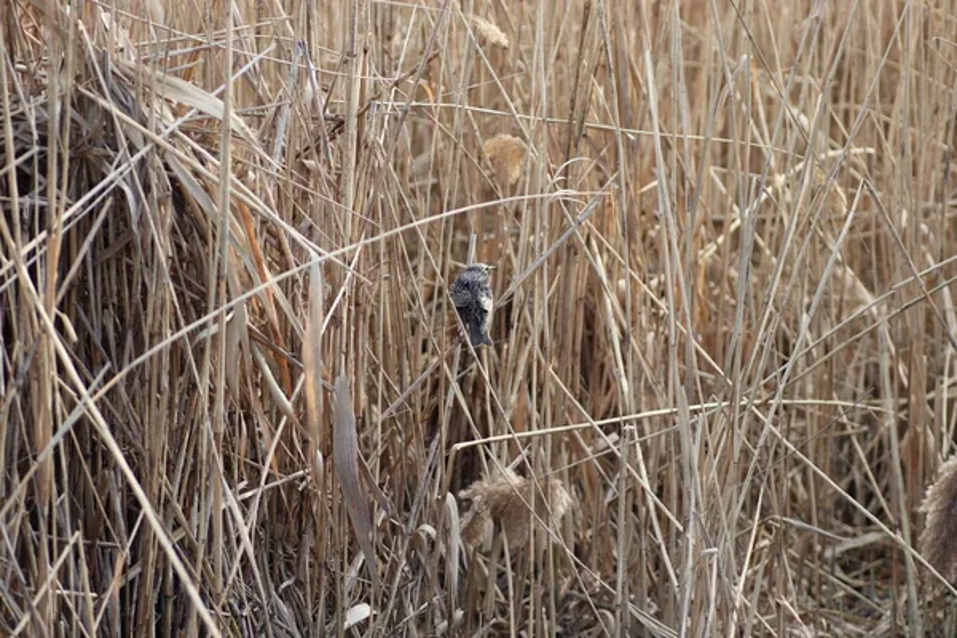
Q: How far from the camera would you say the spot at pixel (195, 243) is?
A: Somewhere near 9.2 ft.
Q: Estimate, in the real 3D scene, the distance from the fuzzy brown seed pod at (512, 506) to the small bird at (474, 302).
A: Somewhere around 1.2 ft.
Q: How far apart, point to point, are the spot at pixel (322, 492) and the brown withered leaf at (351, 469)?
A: It comes to 0.4 ft.
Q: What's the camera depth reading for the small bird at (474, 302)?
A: Its depth is about 9.5 ft.
